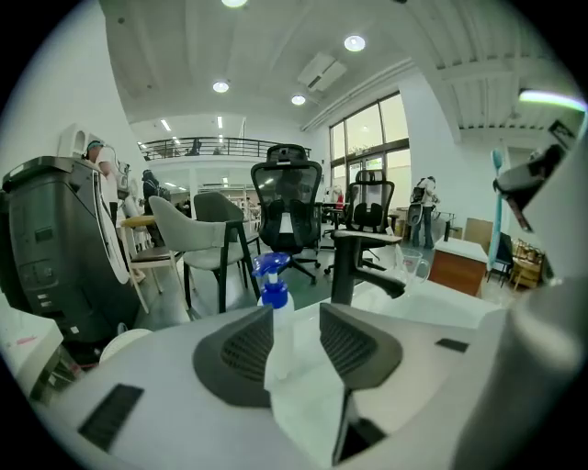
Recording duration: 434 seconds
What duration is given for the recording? The recording's duration is given as 434 seconds.
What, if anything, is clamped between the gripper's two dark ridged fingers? The gripper doesn't appear to be holding anything, as its fingers are open.
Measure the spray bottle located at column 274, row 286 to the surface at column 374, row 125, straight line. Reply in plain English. 5.826 m
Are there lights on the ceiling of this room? Yes, there are several lights on the ceiling.
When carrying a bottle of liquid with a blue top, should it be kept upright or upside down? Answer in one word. Upright
